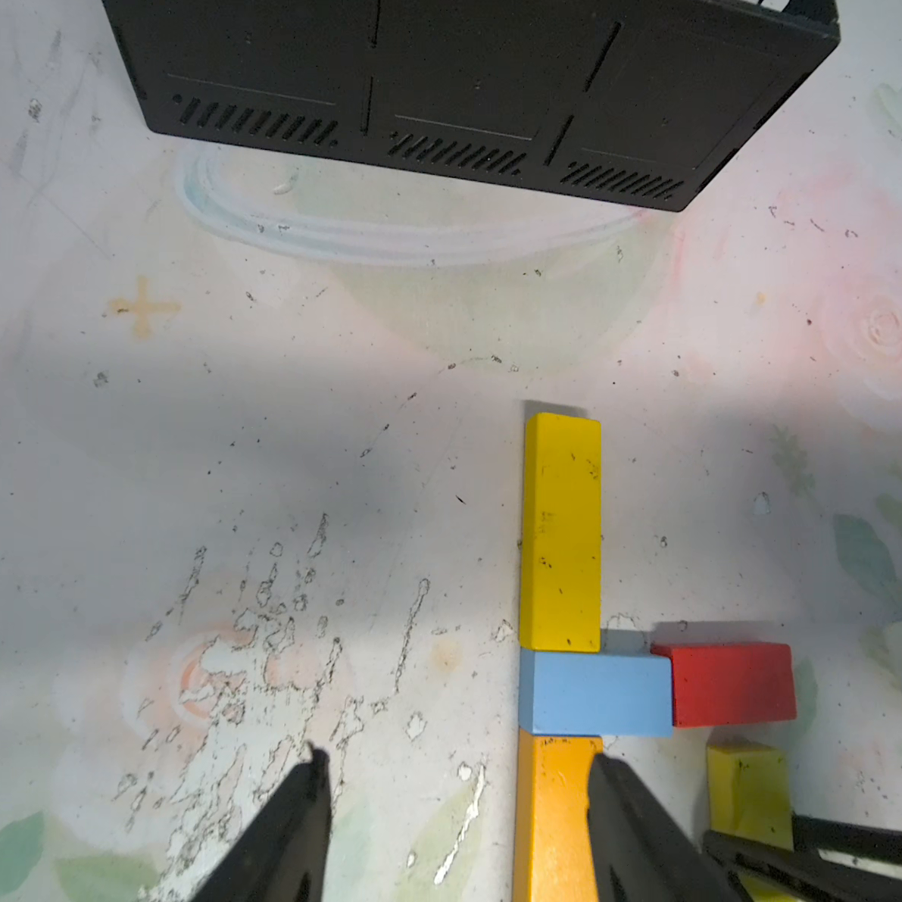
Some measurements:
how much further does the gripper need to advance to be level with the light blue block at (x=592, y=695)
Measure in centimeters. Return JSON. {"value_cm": 8}
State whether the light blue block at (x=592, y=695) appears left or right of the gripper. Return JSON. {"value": "right"}
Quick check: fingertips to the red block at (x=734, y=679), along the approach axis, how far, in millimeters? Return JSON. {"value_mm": 91}
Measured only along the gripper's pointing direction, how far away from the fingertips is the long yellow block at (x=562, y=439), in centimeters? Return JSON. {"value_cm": 13}
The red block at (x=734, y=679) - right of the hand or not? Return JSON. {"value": true}
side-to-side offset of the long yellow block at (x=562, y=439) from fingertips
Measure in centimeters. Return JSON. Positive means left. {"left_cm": -4}
